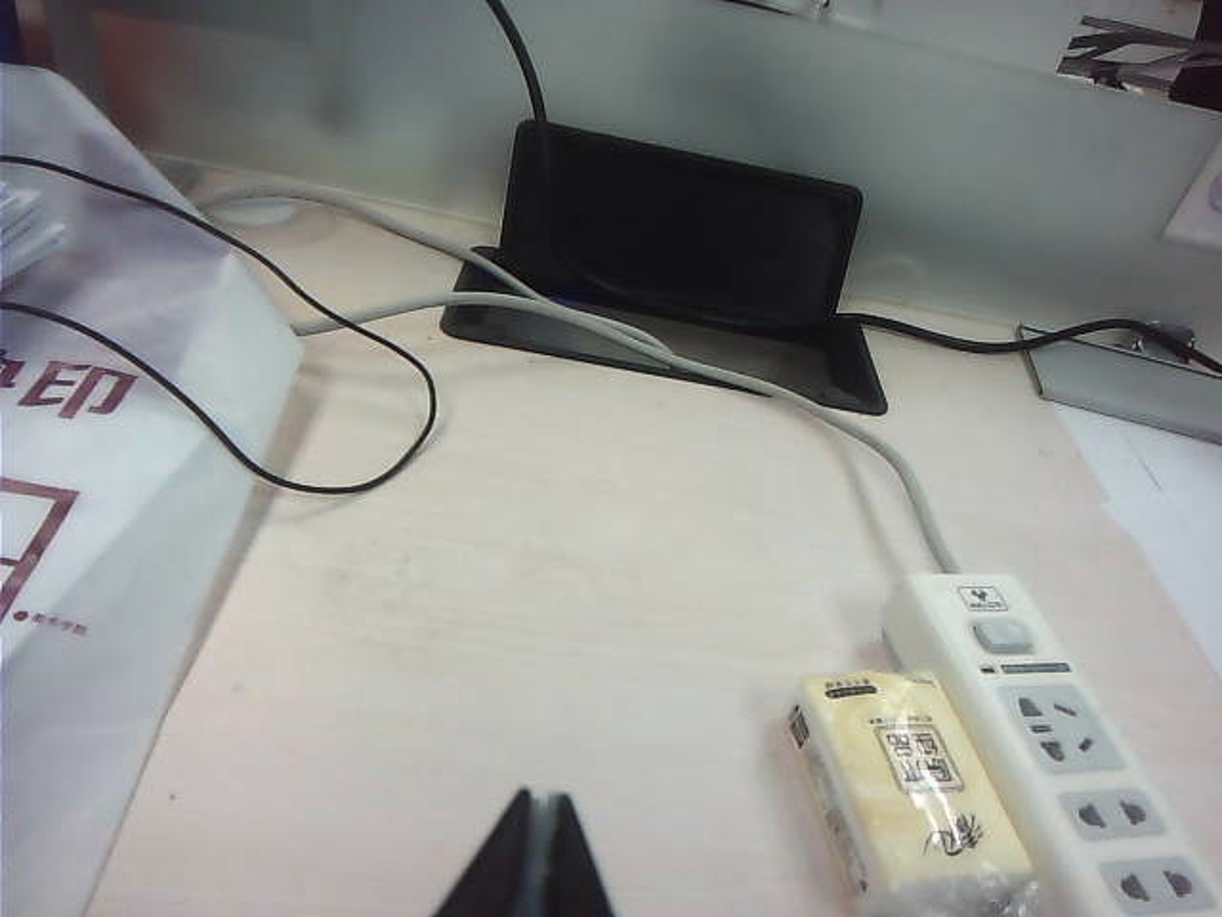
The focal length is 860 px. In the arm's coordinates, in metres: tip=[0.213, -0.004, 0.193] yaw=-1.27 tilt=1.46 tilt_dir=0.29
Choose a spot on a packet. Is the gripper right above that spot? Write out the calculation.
Packet: at (902, 780)
Going straight down, the gripper lands: below the picture
Gap right in the picture: about 0.120 m
Gap up in the picture: about 0.116 m
Picture right, in the arm's axes = (cos(yaw), sin(yaw)) = (cos(-1.27), sin(-1.27)) = (0.296, -0.955)
Picture up, in the arm's axes = (-sin(yaw), cos(yaw)) = (0.955, 0.296)
Move = gap right * picture right + gap up * picture up = 0.120 * (0.296, -0.955) + 0.116 * (0.955, 0.296) = (0.146, -0.080) m
Goal = tip + move = (0.213, -0.004) + (0.146, -0.080) = (0.359, -0.084) m
Length of the move = sqrt(0.146^2 + (-0.080)^2) = 0.166 m
Lined up (within 0.02 m)? 0.166 >= 0.02, so no
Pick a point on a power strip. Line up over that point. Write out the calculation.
Power strip: at (1060, 763)
Going straight down, the gripper lands: below the picture
Gap right in the picture: about 0.176 m
Gap up in the picture: about 0.126 m
Picture right, in the arm's axes = (cos(yaw), sin(yaw)) = (cos(-1.27), sin(-1.27)) = (0.296, -0.955)
Picture up, in the arm's axes = (-sin(yaw), cos(yaw)) = (0.955, 0.296)
Move = gap right * picture right + gap up * picture up = 0.176 * (0.296, -0.955) + 0.126 * (0.955, 0.296) = (0.172, -0.131) m
Goal = tip + move = (0.213, -0.004) + (0.172, -0.131) = (0.385, -0.135) m
Length of the move = sqrt(0.172^2 + (-0.131)^2) = 0.216 m
Lined up before moving (within 0.02 m)? 0.216 >= 0.02, so no
